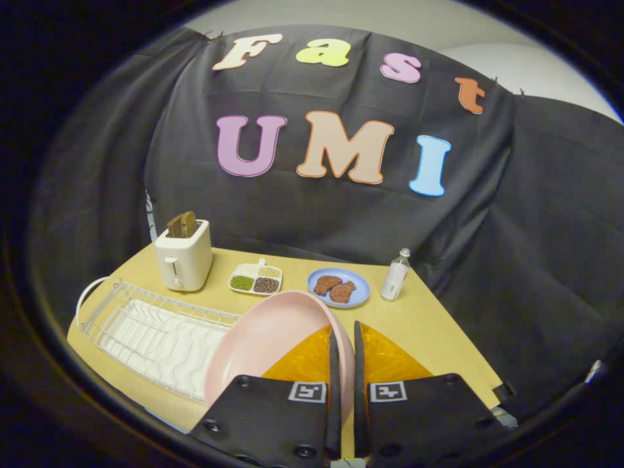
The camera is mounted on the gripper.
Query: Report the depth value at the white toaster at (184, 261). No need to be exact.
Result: Approx. 20 inches
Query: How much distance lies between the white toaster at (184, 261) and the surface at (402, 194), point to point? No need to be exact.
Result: Approx. 33 inches
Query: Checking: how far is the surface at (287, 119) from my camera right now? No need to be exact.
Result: Approx. 29 inches
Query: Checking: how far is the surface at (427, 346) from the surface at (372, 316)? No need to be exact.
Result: Approx. 8 inches
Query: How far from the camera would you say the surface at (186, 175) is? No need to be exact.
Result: Approx. 33 inches
